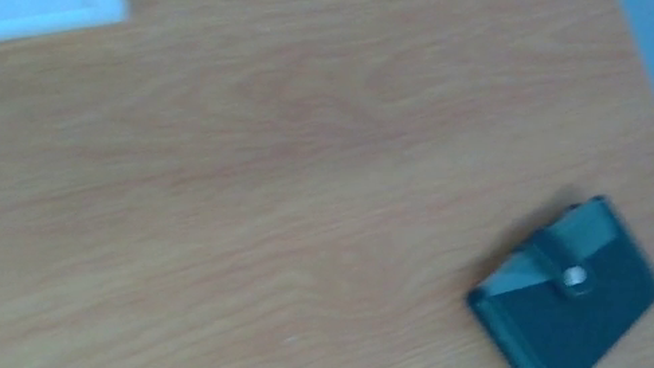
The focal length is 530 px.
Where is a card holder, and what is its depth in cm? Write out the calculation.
Pixel: (579, 282)
Edge pixels: (521, 244), (614, 342)
Size in pixels = sqrt((614 - 521)^2 + (342 - 244)^2) = 135 px
Physical size ≈ 7.7 cm
Distance = focal length * physical size / size in pixels = 530 * 7.7 / 135 = 30.2 cm
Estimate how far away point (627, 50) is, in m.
0.367
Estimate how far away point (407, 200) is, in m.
0.305
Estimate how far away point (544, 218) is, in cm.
32.4
